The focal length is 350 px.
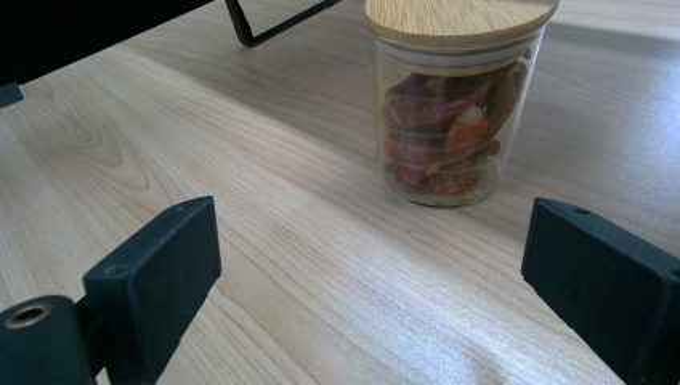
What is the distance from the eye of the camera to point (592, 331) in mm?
72

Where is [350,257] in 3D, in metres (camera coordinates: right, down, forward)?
(0.004, 0.027, 0.144)

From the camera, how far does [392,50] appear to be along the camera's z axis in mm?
109

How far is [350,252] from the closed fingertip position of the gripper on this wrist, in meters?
0.038

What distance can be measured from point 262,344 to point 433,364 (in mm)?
59

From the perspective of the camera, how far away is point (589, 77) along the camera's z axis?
0.667 ft

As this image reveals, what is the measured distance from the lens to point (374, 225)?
153 mm

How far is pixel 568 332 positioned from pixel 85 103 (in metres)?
0.343

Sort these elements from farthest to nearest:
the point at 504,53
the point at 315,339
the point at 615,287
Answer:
1. the point at 315,339
2. the point at 504,53
3. the point at 615,287

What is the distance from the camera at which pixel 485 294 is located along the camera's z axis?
0.125 meters

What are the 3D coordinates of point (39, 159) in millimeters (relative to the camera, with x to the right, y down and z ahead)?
(-199, -22, 230)

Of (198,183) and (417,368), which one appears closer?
(417,368)

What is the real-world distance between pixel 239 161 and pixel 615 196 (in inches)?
7.06

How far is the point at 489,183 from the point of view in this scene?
0.148 metres

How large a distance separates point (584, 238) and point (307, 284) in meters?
0.095

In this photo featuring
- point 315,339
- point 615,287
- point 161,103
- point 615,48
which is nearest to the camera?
point 615,287

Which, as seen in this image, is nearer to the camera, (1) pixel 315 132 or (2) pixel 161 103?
(1) pixel 315 132

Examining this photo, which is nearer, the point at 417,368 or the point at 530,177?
the point at 417,368

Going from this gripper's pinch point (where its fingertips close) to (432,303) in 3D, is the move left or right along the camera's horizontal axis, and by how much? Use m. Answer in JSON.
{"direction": "right", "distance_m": 0.024}

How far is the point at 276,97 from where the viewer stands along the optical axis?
23.9 cm

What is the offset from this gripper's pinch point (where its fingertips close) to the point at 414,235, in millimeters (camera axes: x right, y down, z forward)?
(23, 11, 34)

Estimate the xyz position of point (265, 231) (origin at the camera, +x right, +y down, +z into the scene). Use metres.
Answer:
(-0.034, 0.018, 0.160)

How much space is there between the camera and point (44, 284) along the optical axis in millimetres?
158

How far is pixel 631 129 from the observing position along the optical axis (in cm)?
16.9

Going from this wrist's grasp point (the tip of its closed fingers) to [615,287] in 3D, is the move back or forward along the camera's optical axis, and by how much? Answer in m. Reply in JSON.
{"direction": "back", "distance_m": 0.047}

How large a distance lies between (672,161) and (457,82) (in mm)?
119

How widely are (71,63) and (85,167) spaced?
0.224m
